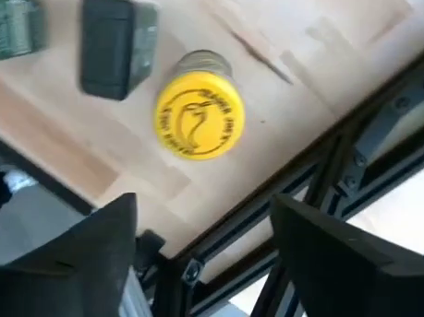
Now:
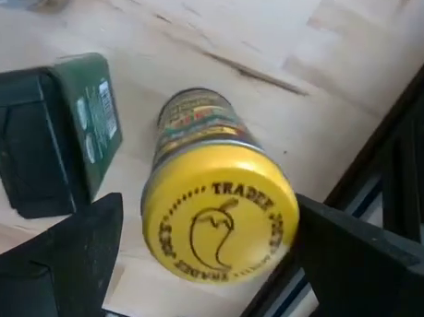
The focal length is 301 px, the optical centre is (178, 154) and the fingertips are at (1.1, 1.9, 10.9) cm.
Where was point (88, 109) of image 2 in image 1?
[142, 37]
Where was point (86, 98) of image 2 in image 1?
[143, 30]
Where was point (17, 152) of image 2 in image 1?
[95, 46]
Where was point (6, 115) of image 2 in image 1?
[98, 21]
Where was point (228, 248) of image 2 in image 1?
[199, 132]
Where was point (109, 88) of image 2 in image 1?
[155, 31]
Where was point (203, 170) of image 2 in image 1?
[198, 80]
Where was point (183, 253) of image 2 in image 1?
[172, 128]
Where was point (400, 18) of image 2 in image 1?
[371, 48]
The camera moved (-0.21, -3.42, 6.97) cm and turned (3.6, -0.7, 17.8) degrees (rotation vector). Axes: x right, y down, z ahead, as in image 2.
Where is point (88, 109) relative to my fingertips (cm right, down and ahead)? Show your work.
In image 1: (142, 37)
Lens distortion: small
Without the rotation = (142, 37) rotated by (-3.6, 0.7, -17.8) degrees = (116, 74)
Disparity in y = 74 − 109 = -35 px
Pixels from centre = 74 − 154 = -80 px
Depth = (focal length × move down − pixels from centre × move ahead) / disparity = (301 × (-3.42) − (-80) × 6.97) / (-35) = (-1029.42 − (-557.6)) / (-35) = -471.82 / (-35) = 13.5 cm
Right of the camera = (x − centre x) × depth / focal length = (88 − 178) × 13.5 / 301 = -4.0 cm
Down from the camera = (y − centre y) × depth / focal length = (109 − 154) × 13.5 / 301 = -2.0 cm
Offset = (right, down, depth) − fingertips = (-4.0, -2.0, 13.5) − (1.1, 1.9, 10.9) = (-5.1, -3.9, 2.6) cm
Between the fingers? no
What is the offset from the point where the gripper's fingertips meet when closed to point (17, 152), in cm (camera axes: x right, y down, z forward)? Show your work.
In image 1: (95, 46)
Lens distortion: small
Without the rotation = (95, 46) rotated by (-3.6, 0.7, -17.8) degrees = (75, 96)
Disparity in x = 75 − 17 = 58 px
Pixels from centre = 75 − 178 = -103 px
Depth = (focal length × move right − pixels from centre × move ahead) / disparity = (301 × (-0.21) − (-103) × 6.97) / 58 = (-63.21 − (-717.91)) / 58 = 654.7 / 58 = 11.3 cm
Right of the camera = (x − centre x) × depth / focal length = (17 − 178) × 11.3 / 301 = -6.0 cm
Down from the camera = (y − centre y) × depth / focal length = (152 − 154) × 11.3 / 301 = -0.1 cm
Offset = (right, down, depth) − fingertips = (-6.0, -0.1, 11.3) − (1.1, 1.9, 10.9) = (-7.1, -2.0, 0.4) cm
Between the fingers? no
